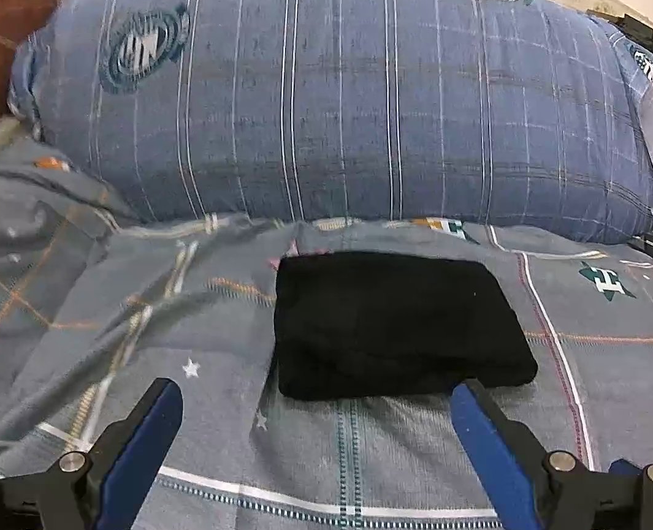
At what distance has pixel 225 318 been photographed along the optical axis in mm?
355

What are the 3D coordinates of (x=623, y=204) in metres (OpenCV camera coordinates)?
(0.617, -0.130, 0.597)

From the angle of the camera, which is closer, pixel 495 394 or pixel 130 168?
pixel 495 394

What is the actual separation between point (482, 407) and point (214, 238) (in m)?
0.425

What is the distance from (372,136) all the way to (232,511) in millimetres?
507

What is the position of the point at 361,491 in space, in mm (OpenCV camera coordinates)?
(26, 160, 232)

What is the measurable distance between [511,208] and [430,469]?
1.596 feet

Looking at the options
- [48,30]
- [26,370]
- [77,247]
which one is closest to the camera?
[26,370]

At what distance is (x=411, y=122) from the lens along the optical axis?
1.770 ft

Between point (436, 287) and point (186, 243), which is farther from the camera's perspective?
point (186, 243)

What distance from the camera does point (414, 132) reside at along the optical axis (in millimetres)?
543

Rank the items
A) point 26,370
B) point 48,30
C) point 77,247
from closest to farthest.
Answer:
1. point 26,370
2. point 77,247
3. point 48,30

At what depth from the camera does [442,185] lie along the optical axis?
22.49 inches

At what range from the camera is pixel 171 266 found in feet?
1.352

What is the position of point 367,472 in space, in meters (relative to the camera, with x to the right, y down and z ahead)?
(0.031, 0.150, 0.244)

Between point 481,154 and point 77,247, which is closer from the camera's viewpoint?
point 77,247

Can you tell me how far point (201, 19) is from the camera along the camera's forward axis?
0.476 meters

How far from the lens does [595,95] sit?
1.765ft

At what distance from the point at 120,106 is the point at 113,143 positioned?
2.40 inches

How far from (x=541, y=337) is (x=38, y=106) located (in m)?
0.842

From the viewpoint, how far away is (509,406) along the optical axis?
0.944 ft

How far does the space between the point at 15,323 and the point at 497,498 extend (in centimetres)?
43.7

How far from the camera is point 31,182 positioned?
0.406 m
